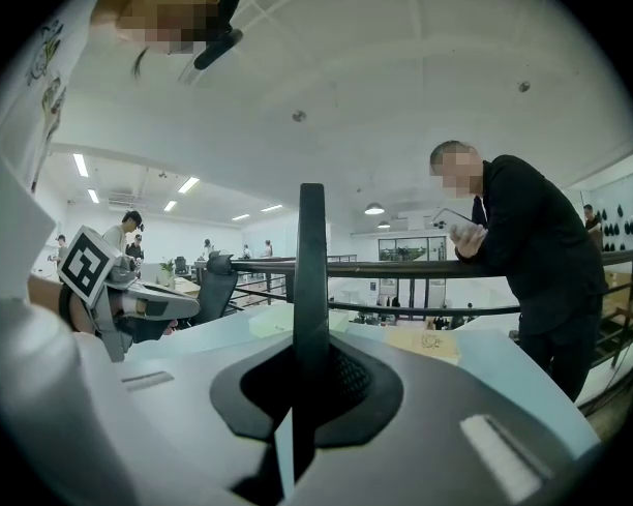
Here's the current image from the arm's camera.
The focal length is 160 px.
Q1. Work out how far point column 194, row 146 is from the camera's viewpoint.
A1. 1.43m

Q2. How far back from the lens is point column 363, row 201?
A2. 5.24m

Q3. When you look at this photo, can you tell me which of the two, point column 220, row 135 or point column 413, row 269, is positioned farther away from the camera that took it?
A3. point column 220, row 135

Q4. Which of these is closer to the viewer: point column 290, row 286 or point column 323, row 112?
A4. point column 290, row 286

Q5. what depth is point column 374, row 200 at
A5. 5.11m

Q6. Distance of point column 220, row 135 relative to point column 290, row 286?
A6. 2.23m

